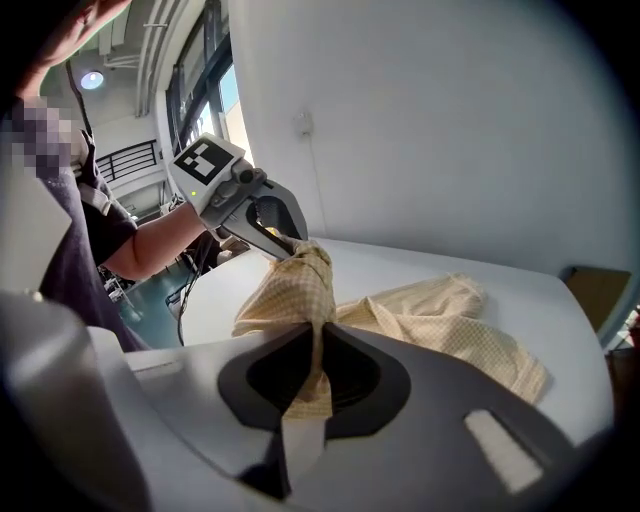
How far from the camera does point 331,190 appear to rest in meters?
0.59

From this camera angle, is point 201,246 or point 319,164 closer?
point 319,164

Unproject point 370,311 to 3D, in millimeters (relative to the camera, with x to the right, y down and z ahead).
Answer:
(88, 106, 248)

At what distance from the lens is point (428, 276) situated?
0.31m

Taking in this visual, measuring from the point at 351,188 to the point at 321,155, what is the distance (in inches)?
7.26

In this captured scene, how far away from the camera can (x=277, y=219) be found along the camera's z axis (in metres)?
0.21

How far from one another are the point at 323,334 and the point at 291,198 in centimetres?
16.9

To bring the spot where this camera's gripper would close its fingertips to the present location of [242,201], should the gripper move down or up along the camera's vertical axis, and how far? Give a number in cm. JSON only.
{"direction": "up", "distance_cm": 11.5}

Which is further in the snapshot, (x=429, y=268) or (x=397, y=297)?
(x=429, y=268)

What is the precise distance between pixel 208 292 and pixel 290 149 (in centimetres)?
67.7

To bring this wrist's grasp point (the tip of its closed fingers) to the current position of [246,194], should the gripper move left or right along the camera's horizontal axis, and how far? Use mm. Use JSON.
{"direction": "left", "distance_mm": 86}

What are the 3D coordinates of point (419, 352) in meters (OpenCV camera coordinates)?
(0.047, 0.048, 0.057)

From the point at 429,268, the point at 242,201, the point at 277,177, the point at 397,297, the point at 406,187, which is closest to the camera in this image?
the point at 242,201

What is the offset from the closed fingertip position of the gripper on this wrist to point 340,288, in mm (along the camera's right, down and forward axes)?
(55, 37, 248)

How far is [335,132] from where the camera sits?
468 millimetres

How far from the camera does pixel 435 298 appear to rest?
235 mm

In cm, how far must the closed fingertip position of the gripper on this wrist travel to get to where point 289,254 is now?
8.7

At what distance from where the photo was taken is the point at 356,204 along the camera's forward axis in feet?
1.81

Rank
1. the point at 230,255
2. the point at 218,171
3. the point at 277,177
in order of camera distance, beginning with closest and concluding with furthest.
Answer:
the point at 218,171 → the point at 277,177 → the point at 230,255

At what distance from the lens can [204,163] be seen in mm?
134

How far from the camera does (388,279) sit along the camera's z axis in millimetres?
342

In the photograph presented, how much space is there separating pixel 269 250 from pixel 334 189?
19.42 inches

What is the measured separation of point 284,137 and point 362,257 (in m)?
0.63

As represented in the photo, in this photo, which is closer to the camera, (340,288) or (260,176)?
(260,176)

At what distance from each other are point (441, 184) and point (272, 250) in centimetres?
49.7

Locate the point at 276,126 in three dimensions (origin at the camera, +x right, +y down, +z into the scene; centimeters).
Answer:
(-20.5, -58.5, 57.5)

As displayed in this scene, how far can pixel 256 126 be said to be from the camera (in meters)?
0.63
